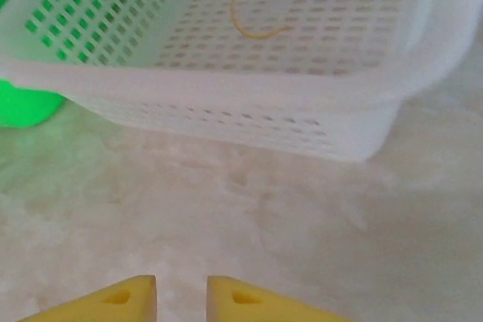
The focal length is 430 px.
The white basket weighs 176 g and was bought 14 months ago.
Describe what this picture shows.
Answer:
A white plastic basket with a thin yellow-orange strand inside sits on a mottled pale surface, with something bright green at the left and two yellow gripper fingers at the bottom edge.
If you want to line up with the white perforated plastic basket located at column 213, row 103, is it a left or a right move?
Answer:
right
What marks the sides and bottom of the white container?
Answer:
Rows of small holes
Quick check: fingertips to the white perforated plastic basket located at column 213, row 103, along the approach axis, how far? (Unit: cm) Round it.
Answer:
8
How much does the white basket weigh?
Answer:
176 g
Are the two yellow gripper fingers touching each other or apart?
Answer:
The two yellow fingers are apart, with a gap between them.
